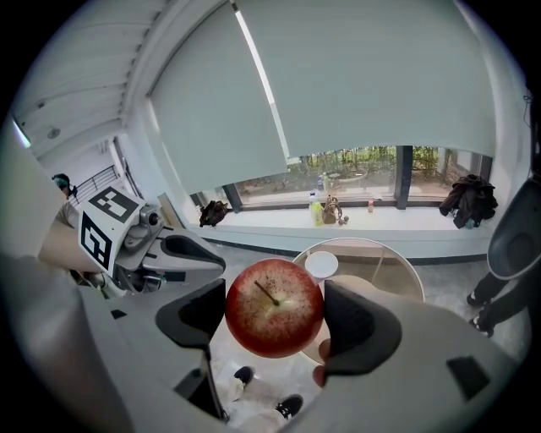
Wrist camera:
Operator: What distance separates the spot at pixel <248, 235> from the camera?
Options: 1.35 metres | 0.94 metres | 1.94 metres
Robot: 1.35 metres
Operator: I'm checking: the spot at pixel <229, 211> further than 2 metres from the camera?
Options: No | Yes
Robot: No
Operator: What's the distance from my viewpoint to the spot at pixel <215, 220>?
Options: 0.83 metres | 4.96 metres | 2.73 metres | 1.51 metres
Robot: 1.51 metres
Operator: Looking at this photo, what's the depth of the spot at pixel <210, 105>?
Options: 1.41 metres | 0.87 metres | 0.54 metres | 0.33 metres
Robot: 0.87 metres
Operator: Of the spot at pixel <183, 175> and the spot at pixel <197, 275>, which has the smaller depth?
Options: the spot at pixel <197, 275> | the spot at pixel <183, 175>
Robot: the spot at pixel <197, 275>
